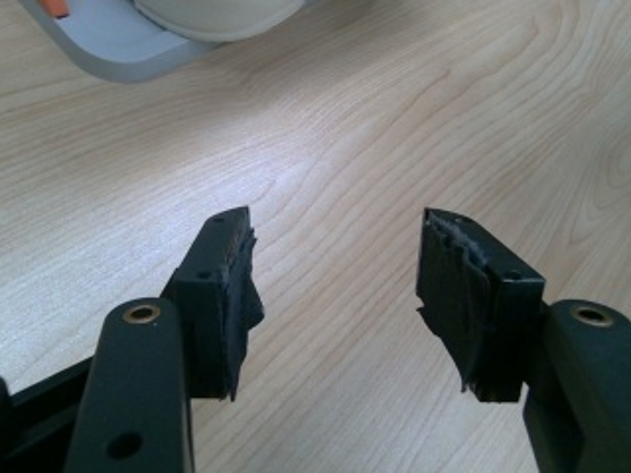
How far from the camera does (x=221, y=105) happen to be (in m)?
0.194

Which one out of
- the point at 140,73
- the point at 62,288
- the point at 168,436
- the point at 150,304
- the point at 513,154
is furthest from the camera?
the point at 513,154

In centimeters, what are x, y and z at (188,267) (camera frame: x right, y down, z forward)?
(-2.4, 0.6, 7.8)

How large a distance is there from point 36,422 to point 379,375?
0.456 ft

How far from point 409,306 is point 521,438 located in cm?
7.8

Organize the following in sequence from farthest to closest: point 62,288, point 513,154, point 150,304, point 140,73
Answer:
1. point 513,154
2. point 140,73
3. point 62,288
4. point 150,304

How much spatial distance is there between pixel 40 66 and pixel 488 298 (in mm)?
184

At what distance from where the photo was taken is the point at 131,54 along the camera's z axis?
171mm

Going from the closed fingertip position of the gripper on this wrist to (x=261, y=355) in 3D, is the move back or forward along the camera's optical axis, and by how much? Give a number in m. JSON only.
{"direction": "forward", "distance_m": 0.049}

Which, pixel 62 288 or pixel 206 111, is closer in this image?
pixel 62 288

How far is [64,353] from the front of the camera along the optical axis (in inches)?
5.26

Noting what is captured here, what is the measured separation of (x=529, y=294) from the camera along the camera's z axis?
2.95 inches

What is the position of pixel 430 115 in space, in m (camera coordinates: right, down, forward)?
(0.067, -0.071, 0.254)

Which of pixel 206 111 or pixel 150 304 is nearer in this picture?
pixel 150 304

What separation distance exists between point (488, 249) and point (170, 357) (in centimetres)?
6.1

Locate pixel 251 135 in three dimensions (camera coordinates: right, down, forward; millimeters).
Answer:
(-30, -47, 195)

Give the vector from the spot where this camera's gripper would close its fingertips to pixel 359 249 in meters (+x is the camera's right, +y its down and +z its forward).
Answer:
(0.016, 0.004, 0.085)

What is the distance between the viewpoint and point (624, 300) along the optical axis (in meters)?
0.266

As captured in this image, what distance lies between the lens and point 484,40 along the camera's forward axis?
1.012ft

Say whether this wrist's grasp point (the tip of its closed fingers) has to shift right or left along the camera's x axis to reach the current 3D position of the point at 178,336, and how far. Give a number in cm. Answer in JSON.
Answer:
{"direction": "left", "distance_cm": 2.6}

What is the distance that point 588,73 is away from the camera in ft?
1.169

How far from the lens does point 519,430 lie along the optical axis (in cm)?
19.8

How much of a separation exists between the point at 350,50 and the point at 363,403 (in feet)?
0.617

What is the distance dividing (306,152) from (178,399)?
163 mm

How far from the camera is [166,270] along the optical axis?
0.157 m

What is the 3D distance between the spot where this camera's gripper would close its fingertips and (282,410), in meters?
0.078

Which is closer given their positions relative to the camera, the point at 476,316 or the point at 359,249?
the point at 476,316
